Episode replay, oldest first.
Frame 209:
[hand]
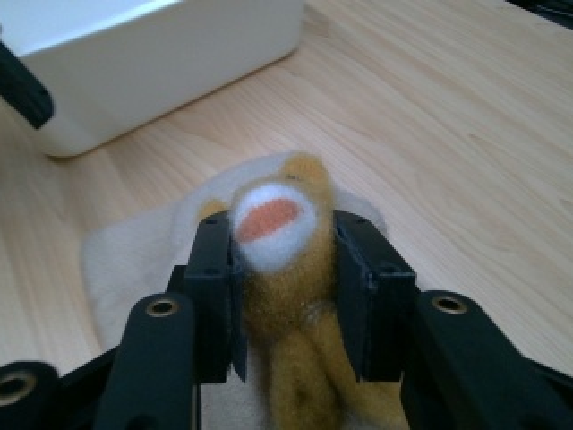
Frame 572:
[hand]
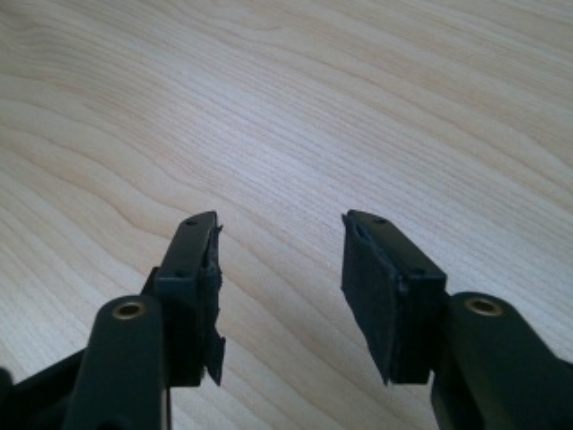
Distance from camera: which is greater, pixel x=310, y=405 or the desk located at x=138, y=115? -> The desk located at x=138, y=115 lies farther out.
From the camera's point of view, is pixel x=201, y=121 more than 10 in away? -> No.
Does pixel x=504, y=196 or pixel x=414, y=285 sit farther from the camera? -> Farther: pixel x=504, y=196
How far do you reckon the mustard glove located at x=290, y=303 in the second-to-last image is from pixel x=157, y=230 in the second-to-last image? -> About 6.9 in, straight-line.
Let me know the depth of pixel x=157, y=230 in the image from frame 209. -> 9.6 in or so.
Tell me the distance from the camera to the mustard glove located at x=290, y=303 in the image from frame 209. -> It's about 3.5 in away.
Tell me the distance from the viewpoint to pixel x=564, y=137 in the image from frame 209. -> It's roughly 12.4 in from the lens.
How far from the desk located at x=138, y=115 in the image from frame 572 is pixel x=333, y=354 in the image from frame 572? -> 5.6 in or so.
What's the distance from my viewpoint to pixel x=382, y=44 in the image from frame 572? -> Its depth is about 7.7 in.
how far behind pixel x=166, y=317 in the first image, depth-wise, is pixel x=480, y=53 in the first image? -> My estimate is 12.4 in.
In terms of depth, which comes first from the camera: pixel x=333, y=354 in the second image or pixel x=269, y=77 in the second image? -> Pixel x=333, y=354 in the second image is closest.
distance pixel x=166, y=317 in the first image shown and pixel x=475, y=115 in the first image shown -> They're about 13.0 in apart.
